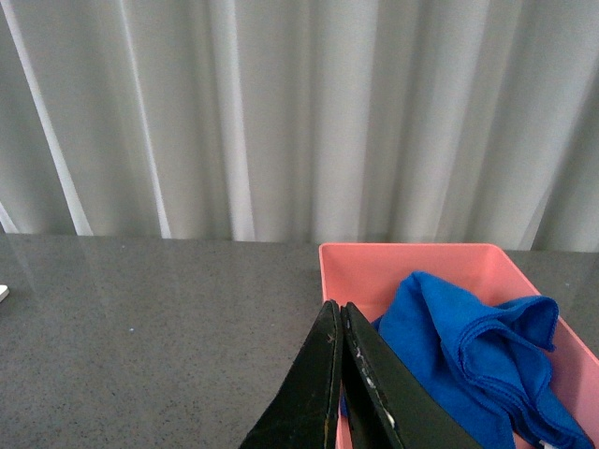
What's the distance from my viewpoint to the point at (269, 168)? I need it in centimeters. Answer: around 63 cm
For this image, determine the depth of the point at (352, 166). I need it in centimeters. Answer: around 61 cm
I'd like the distance from the camera to the point at (184, 65). I need it in centimeters. Answer: around 57 cm
